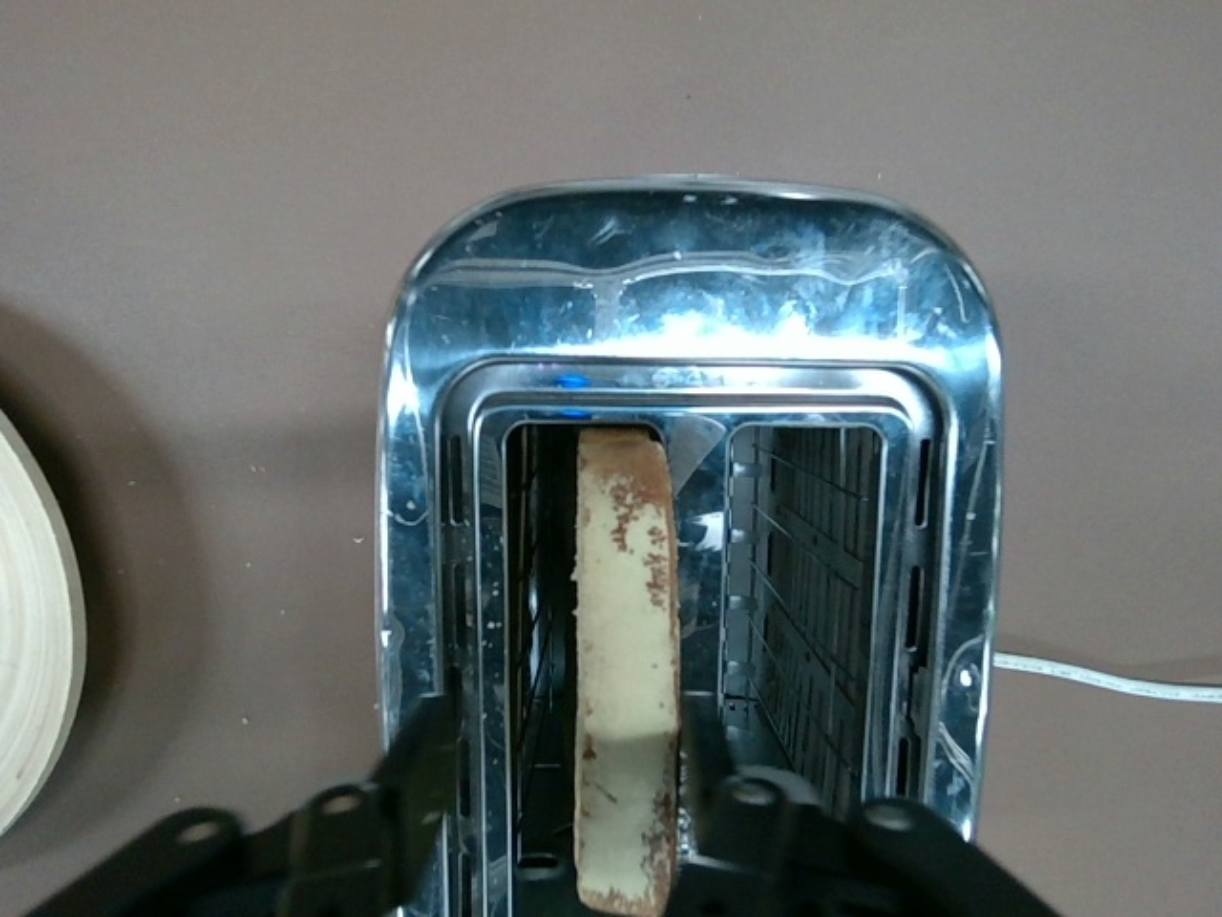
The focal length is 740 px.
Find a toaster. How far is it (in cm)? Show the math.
Position in the image: (795, 333)
Edge pixels: (379, 547), (997, 547)
Size in the image = 997 - 379 = 618 px
Actual size ~ 14.8 cm
Distance from the camera = focal length * actual size / size in the image = 740 * 14.8 / 618 = 17.7 cm
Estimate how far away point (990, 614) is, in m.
0.180
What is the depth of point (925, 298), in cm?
16.9
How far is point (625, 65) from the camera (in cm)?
33.0
